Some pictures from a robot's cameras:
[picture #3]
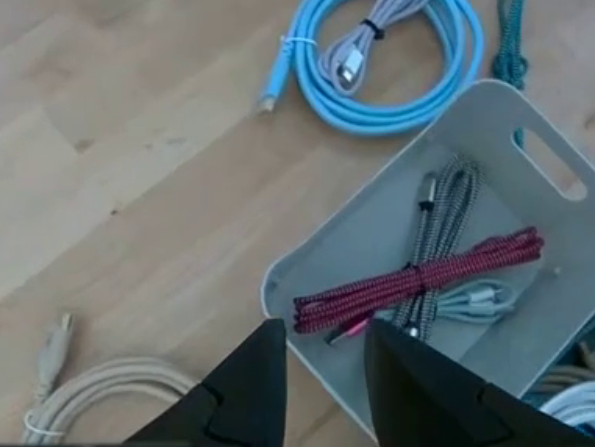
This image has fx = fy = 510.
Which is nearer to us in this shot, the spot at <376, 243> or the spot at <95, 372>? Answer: the spot at <95, 372>
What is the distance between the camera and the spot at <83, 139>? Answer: ~33.9 centimeters
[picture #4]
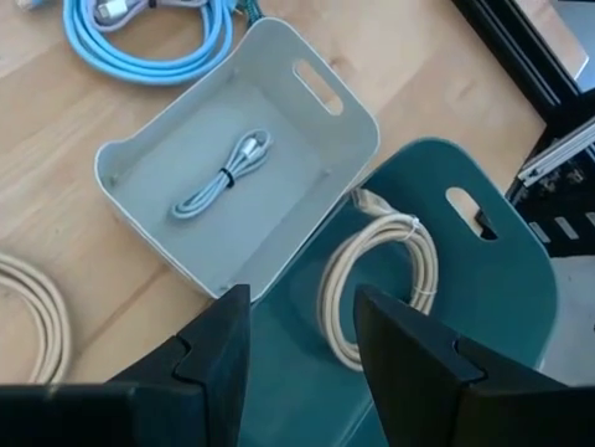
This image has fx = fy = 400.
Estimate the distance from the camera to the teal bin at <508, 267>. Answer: ~35.8 centimeters
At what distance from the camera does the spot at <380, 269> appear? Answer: ~41.1 centimeters
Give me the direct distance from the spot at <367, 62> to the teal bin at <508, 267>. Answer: ~26.4 centimeters
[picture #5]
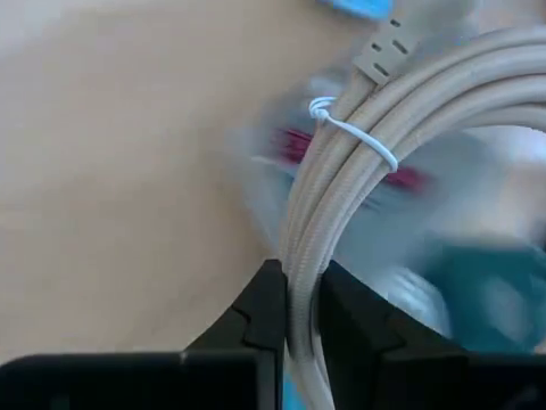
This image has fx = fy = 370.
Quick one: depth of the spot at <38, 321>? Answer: ~21.2 centimeters
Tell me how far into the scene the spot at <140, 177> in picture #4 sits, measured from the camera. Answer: ~32.0 centimeters
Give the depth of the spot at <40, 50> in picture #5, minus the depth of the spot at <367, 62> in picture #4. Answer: -26.4 centimeters
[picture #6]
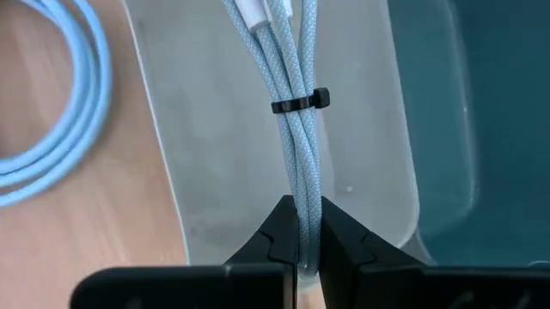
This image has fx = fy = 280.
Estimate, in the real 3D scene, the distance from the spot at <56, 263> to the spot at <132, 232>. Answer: ~4.5 centimeters
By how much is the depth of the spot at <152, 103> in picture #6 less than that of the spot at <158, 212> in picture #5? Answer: 5.7 centimeters
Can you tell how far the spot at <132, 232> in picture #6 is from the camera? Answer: ~18.5 centimeters
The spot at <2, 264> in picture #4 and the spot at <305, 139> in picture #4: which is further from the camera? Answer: the spot at <305, 139> in picture #4
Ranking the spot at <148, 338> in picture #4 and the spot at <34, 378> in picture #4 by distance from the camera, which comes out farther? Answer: the spot at <148, 338> in picture #4
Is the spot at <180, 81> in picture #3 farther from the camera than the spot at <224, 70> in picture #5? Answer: yes
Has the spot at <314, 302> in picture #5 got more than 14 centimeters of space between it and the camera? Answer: no
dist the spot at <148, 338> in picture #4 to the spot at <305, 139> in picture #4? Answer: ~22.6 centimeters
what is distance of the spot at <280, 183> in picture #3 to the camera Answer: ~35.4 centimeters
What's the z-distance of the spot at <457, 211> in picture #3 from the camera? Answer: ~34.9 centimeters
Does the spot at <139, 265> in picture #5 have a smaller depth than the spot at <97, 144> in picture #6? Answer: no
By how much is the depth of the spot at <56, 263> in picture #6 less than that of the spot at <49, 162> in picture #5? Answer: 3.7 centimeters
